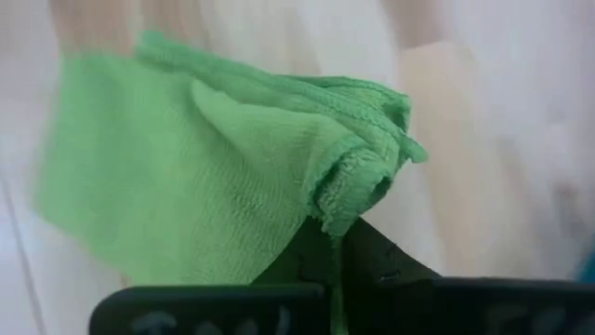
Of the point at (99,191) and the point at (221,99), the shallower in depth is the point at (221,99).
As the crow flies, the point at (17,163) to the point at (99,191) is 4.6 cm.
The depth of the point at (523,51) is 17.4 cm.
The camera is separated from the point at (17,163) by 15.8 cm.
